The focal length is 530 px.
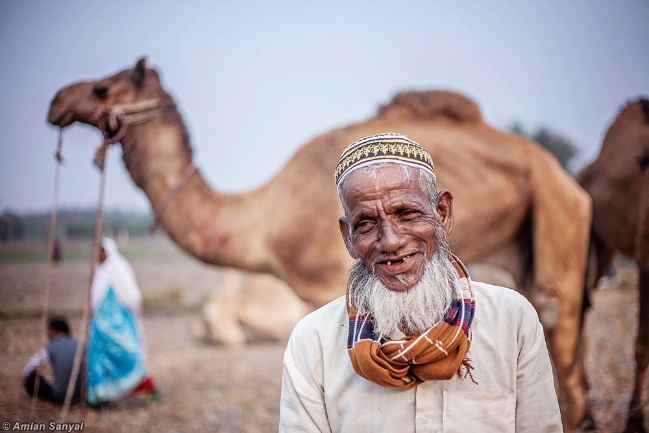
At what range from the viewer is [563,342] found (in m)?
4.02

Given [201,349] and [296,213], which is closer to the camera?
[296,213]

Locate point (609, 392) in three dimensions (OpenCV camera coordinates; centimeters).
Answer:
(277, 171, 519)

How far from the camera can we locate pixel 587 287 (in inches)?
177

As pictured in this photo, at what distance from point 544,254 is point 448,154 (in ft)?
3.51

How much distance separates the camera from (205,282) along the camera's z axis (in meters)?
15.3

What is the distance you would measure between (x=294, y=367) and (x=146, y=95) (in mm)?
3399

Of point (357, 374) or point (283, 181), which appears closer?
point (357, 374)

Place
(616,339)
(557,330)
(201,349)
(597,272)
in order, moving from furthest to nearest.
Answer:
(201,349) > (616,339) > (597,272) > (557,330)

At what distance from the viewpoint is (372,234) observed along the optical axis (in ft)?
5.57

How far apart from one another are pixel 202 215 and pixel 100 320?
2.24 m

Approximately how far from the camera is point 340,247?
160 inches

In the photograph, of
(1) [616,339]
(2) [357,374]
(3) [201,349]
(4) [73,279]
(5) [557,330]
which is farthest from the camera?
(4) [73,279]

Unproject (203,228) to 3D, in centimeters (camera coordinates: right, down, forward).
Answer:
(-98, 9, 433)

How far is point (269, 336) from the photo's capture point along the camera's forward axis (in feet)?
30.6

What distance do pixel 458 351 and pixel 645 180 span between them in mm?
3120

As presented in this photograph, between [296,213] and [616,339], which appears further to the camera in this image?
[616,339]

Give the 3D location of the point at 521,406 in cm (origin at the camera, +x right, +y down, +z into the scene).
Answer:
(60, 58, 163)

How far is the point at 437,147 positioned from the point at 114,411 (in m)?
4.12

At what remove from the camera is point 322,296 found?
162 inches

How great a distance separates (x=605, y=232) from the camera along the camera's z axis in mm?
4383

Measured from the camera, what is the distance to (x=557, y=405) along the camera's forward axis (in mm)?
1616

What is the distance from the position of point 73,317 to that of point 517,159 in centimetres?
945
